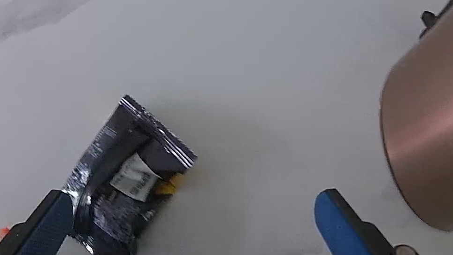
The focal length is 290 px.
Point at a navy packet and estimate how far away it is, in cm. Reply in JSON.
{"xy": [127, 183], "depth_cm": 14.0}
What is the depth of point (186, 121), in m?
0.172
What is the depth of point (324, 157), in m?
0.160
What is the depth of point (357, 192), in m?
0.150
